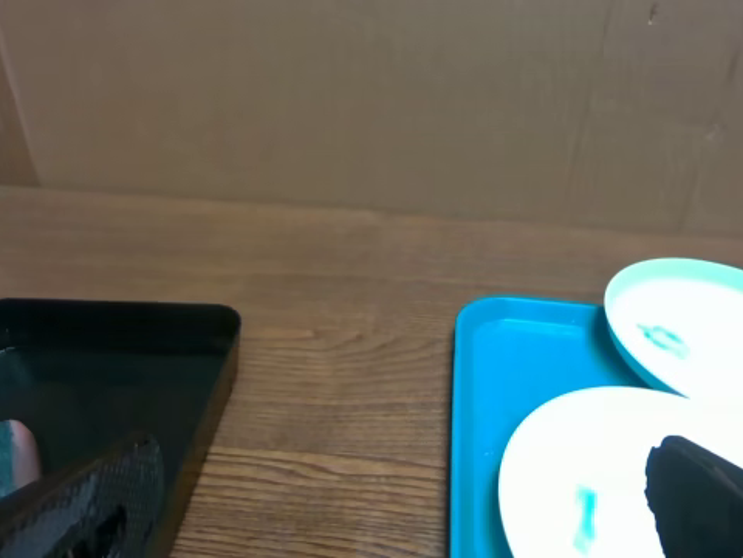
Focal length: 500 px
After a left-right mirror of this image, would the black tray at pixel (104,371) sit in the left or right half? right
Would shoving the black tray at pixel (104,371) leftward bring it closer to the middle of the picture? no
